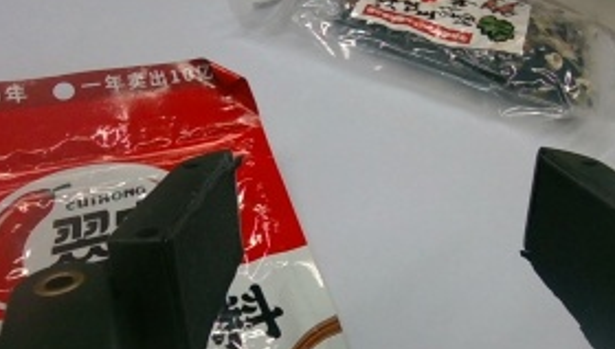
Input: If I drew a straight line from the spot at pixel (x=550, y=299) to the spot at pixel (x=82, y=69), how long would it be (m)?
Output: 0.284 m
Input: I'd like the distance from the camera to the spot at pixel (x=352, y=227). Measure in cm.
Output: 22.2 cm
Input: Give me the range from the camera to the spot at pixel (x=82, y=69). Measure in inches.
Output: 11.7 in
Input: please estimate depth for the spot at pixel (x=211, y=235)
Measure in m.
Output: 0.091 m
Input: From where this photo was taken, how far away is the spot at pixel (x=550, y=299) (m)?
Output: 0.199 m
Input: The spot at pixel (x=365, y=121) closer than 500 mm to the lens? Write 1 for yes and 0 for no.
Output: 1
